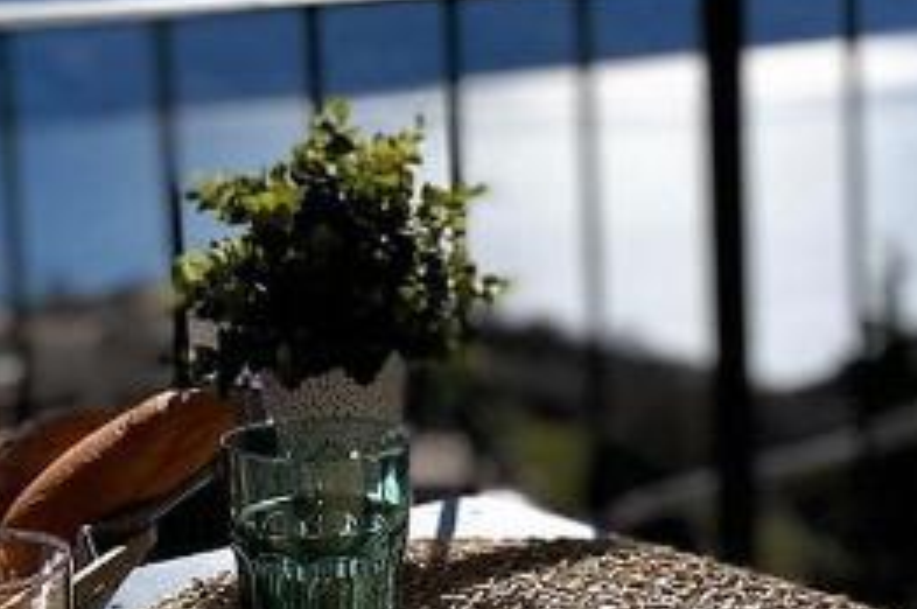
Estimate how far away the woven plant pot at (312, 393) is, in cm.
161.0
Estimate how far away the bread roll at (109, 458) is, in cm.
131.2
